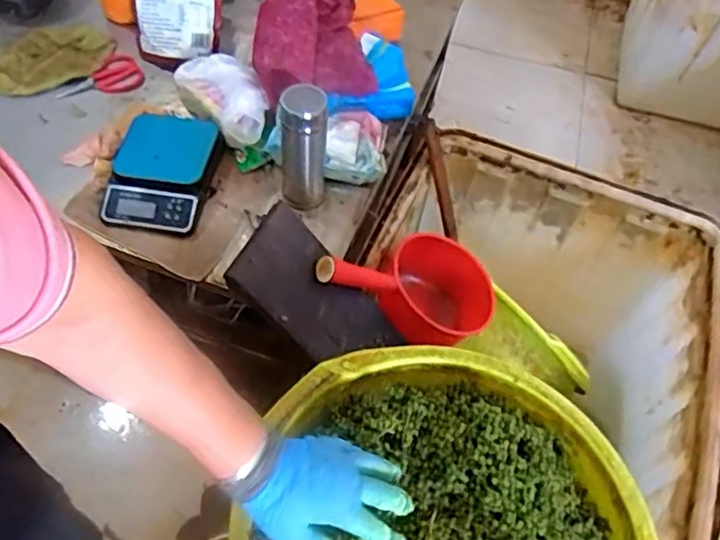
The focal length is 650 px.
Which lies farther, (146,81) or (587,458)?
(146,81)

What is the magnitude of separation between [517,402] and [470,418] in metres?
0.090

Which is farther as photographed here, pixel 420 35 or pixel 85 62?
pixel 420 35

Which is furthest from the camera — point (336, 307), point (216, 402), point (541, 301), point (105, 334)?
point (541, 301)

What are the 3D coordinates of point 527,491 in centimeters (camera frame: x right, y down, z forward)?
(16.2, 21.5, 63.2)

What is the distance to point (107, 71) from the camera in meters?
1.180

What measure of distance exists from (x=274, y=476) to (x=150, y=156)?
2.181 ft

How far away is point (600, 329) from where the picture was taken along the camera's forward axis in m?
1.293

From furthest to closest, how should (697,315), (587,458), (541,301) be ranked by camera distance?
(541,301), (697,315), (587,458)

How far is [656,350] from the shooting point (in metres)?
1.153

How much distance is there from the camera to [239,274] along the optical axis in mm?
790

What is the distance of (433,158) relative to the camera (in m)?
1.121

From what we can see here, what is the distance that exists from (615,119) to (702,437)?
47.11 inches

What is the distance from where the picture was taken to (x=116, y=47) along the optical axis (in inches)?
47.90

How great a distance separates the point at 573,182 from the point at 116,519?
103.7 cm

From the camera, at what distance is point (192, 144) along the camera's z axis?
3.433 feet

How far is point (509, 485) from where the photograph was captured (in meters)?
0.625

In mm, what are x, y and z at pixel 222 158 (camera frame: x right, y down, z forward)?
(-233, -189, 1083)

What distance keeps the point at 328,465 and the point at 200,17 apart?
0.884m

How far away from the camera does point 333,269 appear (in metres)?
0.858

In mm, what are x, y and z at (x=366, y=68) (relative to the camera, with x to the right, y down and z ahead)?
(10, -334, 1071)

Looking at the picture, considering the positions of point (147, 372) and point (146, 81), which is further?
point (146, 81)

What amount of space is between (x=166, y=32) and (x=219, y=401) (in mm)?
867
